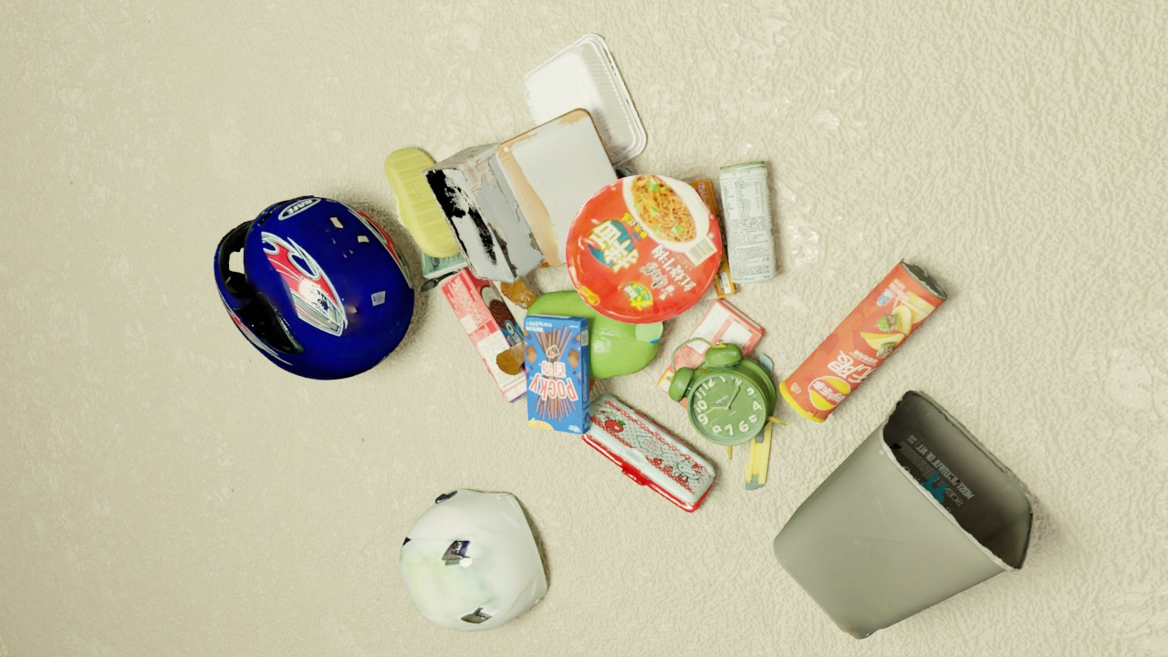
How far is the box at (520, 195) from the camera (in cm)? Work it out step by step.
Opposite edges: (450, 229), (614, 170)
True size across the view ≈ 23.0 cm
Size in pixels = √((614 - 450)² + (229 - 170)²) = 174 px
Focal length ≈ 840 px
Depth = focal length · true size / size in pixels = 840 · 23.0 / 174 = 111.0 cm
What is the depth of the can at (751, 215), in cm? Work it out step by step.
Opposite edges: (742, 163), (753, 282)
True size across the view ≈ 14.9 cm
Size in pixels = √((753 - 742)² + (282 - 163)²) = 120 px
Depth = focal length · true size / size in pixels = 840 · 14.9 / 120 = 104.3 cm
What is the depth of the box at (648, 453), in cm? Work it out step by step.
Opposite edges: (590, 412), (706, 496)
True size across the view ≈ 19.9 cm
Size in pixels = √((706 - 590)² + (496 - 412)²) = 143 px
Depth = focal length · true size / size in pixels = 840 · 19.9 / 143 = 116.9 cm
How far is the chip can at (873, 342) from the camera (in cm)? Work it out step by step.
Opposite edges: (793, 408), (928, 274)
True size across the view ≈ 22.9 cm
Size in pixels = √((928 - 793)² + (408 - 274)²) = 190 px
Depth = focal length · true size / size in pixels = 840 · 22.9 / 190 = 101.2 cm
